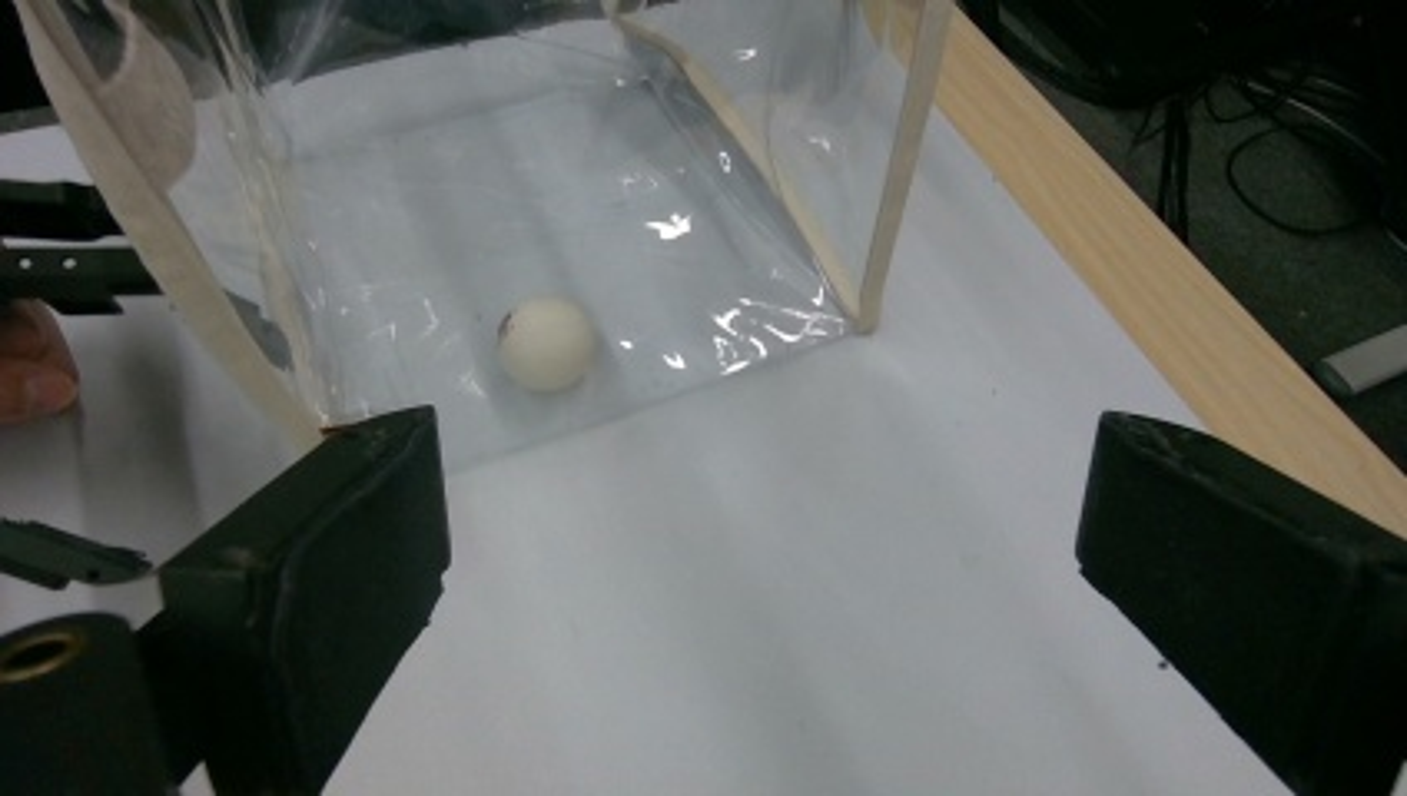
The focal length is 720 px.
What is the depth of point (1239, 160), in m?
1.37
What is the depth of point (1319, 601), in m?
0.06
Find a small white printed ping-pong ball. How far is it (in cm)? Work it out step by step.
Position in the image: (545, 330)
Edges: (499, 346), (595, 346)
Span in pixels = 595 - 499 = 96 px
Actual span ~ 3.9 cm
Distance from the camera = focal length * actual span / span in pixels = 720 * 3.9 / 96 = 29.2 cm
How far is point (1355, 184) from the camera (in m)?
1.36
